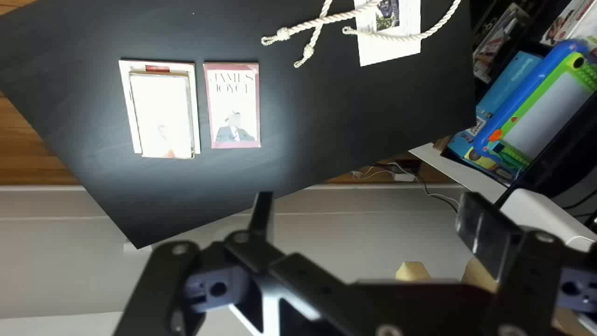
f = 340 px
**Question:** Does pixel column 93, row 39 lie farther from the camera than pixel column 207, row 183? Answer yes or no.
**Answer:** no

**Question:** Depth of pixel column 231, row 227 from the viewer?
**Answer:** about 117.5 centimeters

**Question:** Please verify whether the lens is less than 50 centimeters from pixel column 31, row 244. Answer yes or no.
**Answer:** no

